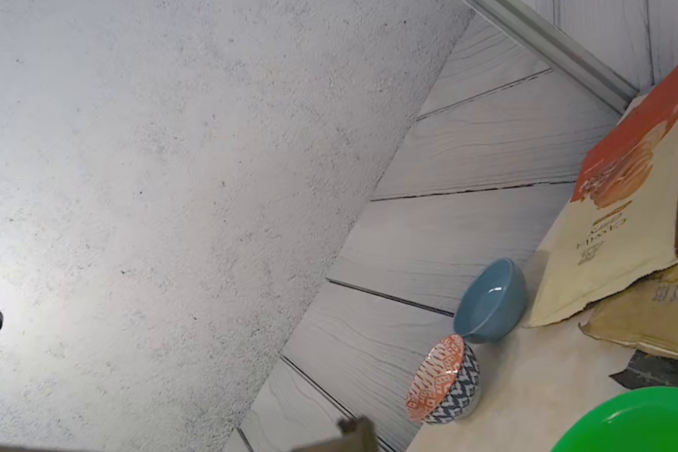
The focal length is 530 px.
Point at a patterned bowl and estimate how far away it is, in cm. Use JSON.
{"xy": [444, 384], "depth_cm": 61.9}
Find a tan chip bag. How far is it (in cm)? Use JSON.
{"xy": [615, 238], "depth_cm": 48.9}
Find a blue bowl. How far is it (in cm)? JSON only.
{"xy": [490, 309], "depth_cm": 68.3}
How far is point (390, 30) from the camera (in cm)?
73.3
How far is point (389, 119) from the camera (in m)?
0.756
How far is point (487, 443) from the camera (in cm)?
56.1
